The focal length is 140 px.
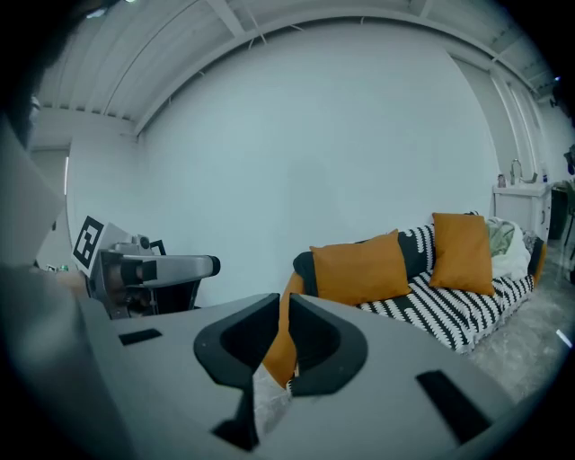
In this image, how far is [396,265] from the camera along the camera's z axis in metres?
0.565

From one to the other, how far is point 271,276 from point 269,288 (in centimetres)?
13.4

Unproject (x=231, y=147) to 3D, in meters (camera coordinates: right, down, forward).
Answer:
(-0.452, -0.655, 0.950)

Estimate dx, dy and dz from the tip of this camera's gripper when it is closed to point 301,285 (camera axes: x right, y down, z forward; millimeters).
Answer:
(91, 292, 692)

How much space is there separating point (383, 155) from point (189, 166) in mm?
1636

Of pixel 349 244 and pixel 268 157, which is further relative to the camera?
pixel 268 157

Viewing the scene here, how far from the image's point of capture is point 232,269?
116.1 cm

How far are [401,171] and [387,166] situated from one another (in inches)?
3.86

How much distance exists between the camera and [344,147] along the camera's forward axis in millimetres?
752

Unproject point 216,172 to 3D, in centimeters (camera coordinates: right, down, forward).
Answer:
(-60.8, -47.8, 102.8)

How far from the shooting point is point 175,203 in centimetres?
123.8

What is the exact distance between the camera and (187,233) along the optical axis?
49.47 inches

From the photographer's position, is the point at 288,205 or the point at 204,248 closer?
the point at 288,205

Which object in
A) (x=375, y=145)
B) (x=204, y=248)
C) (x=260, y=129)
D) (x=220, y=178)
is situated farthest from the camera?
(x=204, y=248)

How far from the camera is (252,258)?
1074 millimetres

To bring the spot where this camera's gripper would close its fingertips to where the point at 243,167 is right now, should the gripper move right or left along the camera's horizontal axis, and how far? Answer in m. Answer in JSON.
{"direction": "left", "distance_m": 0.325}

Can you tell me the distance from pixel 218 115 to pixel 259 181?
0.783 meters

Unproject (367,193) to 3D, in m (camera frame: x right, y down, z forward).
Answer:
(0.499, -0.225, 0.772)

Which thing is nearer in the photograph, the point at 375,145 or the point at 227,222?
the point at 375,145

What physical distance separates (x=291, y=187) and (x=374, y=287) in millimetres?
772

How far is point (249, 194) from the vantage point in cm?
98.1

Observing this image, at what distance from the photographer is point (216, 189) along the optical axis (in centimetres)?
105.2

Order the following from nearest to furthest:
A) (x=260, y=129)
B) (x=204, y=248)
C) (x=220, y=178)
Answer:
(x=260, y=129) < (x=220, y=178) < (x=204, y=248)

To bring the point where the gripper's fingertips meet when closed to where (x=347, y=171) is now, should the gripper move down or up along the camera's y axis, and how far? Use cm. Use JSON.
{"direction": "up", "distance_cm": 41.9}

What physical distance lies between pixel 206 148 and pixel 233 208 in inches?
25.11

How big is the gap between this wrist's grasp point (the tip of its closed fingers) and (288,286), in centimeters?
75.7

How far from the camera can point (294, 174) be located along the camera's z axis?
87.1 centimetres
